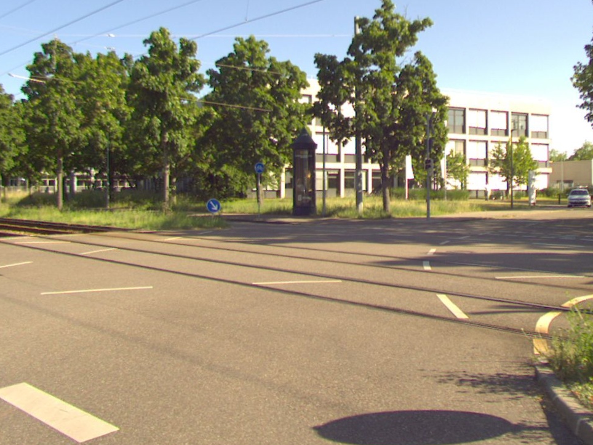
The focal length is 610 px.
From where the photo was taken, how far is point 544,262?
12533 mm

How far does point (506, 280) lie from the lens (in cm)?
978

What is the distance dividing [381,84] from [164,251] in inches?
788

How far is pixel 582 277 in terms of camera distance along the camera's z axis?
997 centimetres

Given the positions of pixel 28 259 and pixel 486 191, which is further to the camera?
pixel 486 191

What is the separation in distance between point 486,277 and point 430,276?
935 millimetres

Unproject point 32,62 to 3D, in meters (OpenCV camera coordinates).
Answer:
(-14.37, -8.57, 35.02)

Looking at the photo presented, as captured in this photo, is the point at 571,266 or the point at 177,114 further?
the point at 177,114

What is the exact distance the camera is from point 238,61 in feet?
137

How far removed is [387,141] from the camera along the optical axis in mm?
34648

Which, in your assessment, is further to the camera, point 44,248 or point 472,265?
point 44,248

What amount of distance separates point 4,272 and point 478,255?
9.84 meters

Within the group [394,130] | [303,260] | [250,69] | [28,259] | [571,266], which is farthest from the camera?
[250,69]

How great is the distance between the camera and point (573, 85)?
32.2 meters

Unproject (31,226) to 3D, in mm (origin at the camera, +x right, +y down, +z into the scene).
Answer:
(-12205, 100, 30235)

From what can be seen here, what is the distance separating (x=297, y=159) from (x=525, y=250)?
23773mm

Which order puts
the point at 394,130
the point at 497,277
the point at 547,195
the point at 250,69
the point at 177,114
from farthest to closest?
the point at 547,195 → the point at 250,69 → the point at 394,130 → the point at 177,114 → the point at 497,277

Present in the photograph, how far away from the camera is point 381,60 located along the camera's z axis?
31648mm

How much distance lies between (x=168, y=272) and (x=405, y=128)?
79.1 feet

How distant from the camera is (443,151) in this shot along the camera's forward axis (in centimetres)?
3393

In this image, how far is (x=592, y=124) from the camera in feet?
98.3

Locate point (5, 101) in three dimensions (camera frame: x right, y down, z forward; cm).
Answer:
(-1985, -816, 4441)

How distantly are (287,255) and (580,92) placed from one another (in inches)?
933
